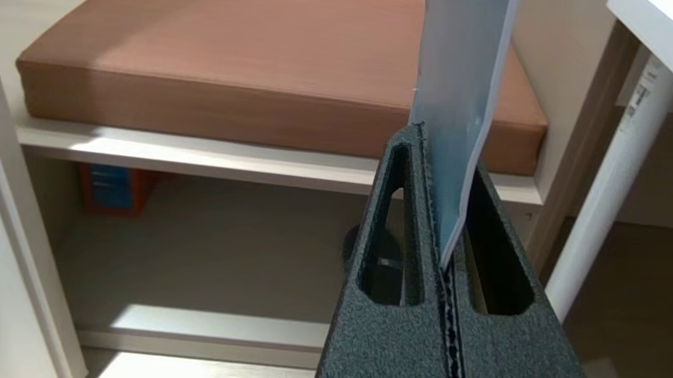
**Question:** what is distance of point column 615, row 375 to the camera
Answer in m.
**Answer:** The camera is 1.024m from point column 615, row 375.

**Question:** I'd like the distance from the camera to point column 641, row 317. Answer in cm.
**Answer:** I'd say 113.4cm.

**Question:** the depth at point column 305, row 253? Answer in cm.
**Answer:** About 110.0cm from the camera.

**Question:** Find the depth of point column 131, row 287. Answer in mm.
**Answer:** It's roughly 993mm from the lens.

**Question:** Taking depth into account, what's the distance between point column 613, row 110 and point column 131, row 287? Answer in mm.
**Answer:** It's about 829mm.

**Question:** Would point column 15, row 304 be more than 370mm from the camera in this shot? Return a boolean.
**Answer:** True

